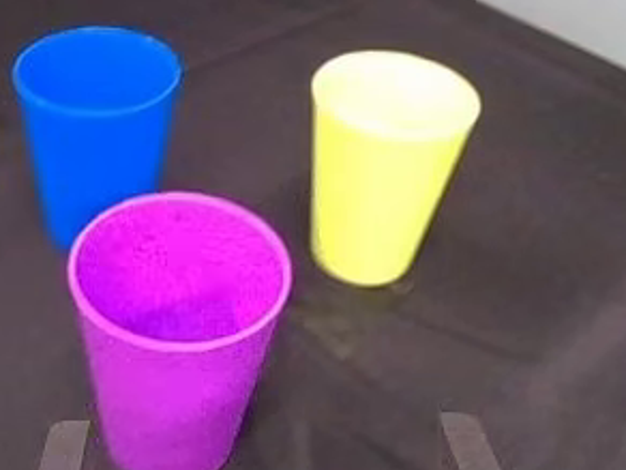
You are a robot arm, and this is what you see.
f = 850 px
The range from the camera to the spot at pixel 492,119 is 0.486 meters.
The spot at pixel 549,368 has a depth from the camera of 0.351 meters.
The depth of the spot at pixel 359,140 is 0.311 meters.
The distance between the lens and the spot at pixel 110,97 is 0.354 meters.
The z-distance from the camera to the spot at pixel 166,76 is 0.332 meters.
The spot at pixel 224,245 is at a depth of 0.273 meters.
